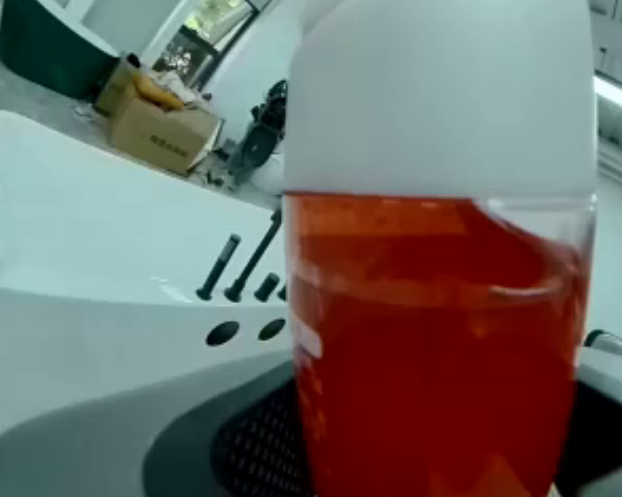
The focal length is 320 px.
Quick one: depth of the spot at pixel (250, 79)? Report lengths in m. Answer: roughly 3.938m
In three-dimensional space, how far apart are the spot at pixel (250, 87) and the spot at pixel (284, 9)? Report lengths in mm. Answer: roughly 1088mm
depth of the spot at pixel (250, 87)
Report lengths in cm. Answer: roughly 400.4cm
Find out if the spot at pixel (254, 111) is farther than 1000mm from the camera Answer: yes
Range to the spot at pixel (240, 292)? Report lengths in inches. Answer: roughly 37.3in
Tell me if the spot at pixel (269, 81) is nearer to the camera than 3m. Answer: no
